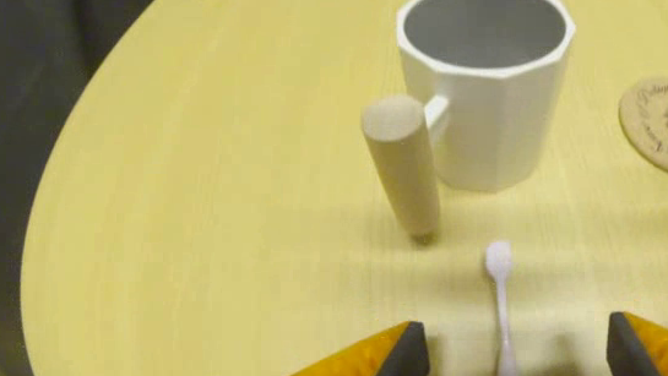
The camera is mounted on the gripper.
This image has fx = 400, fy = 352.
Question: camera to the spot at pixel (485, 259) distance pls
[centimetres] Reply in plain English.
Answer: Looking through the camera, the spot at pixel (485, 259) is about 20.5 centimetres away.

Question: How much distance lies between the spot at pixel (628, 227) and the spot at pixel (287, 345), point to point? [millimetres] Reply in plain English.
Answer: As the crow flies, the spot at pixel (628, 227) to the spot at pixel (287, 345) is 222 millimetres.

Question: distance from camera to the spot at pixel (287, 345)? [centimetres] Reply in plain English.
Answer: The camera sees the spot at pixel (287, 345) at a depth of 22.1 centimetres.

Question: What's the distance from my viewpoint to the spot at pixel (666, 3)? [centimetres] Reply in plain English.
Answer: The camera is separated from the spot at pixel (666, 3) by 25.2 centimetres.

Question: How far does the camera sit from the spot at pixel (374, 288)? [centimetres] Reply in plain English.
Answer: From the lens, the spot at pixel (374, 288) is about 22.1 centimetres away.

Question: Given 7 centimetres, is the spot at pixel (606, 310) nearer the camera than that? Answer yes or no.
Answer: no

